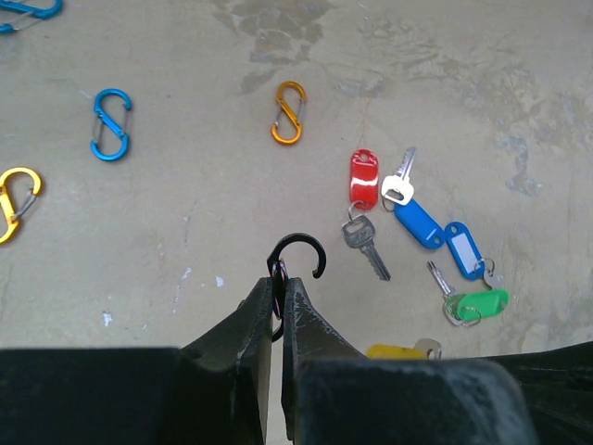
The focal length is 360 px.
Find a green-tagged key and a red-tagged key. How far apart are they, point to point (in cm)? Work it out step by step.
Green-tagged key: at (482, 303), depth ≈ 27.2 cm
Red-tagged key: at (364, 178), depth ≈ 27.6 cm
Offset across the image ≈ 13.0 cm
Depth offset = 27.6 - 27.2 = 0.4 cm
Distance = √(offset across the image² + depth offset²) = √(13.0² + 0.4²) = 13.0 cm
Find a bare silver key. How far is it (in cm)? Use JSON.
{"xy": [364, 243], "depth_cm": 26.9}
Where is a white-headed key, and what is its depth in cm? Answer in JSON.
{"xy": [398, 187], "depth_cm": 28.2}
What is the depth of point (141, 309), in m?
0.23
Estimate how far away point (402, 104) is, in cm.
30.2
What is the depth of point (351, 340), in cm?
25.4
